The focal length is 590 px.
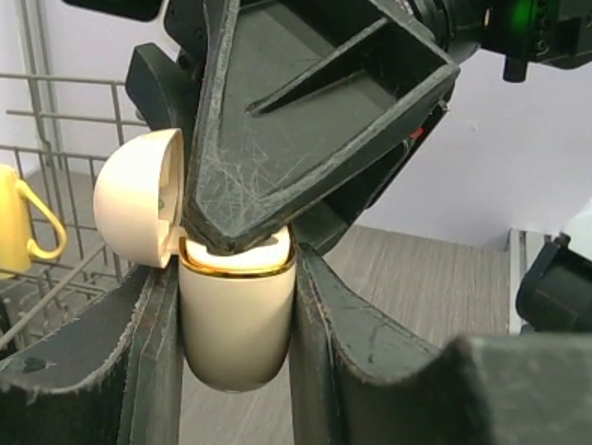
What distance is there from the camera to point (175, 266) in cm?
11.9

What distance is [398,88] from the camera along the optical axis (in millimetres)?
156

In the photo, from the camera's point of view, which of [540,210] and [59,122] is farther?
[59,122]

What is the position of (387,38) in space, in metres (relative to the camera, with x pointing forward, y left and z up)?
(0.154, -0.024, 0.048)

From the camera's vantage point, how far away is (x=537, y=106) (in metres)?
0.71

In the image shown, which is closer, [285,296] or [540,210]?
[285,296]

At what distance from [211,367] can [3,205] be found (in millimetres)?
511

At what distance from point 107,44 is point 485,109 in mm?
537

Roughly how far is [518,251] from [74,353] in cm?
73.8

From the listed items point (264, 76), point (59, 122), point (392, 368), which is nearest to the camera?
point (392, 368)

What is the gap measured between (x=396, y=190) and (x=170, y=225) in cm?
71.9

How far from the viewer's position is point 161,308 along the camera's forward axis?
0.325 feet

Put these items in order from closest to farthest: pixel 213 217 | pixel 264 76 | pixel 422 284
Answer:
pixel 213 217
pixel 264 76
pixel 422 284

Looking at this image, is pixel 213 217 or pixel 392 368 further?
pixel 213 217

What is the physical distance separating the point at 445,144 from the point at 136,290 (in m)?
0.70

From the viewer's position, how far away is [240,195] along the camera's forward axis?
0.374 ft

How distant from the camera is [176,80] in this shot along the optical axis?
8.11 inches

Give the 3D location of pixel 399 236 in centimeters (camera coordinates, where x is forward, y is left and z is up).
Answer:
(77.4, -13.2, -1.6)

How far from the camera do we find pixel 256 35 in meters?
0.15

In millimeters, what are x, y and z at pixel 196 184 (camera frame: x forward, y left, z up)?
(113, 19, 7)

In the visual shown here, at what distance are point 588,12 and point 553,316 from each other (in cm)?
26.4

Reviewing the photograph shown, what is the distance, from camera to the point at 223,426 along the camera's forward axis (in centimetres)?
48.8

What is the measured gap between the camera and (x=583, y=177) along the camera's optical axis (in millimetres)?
740
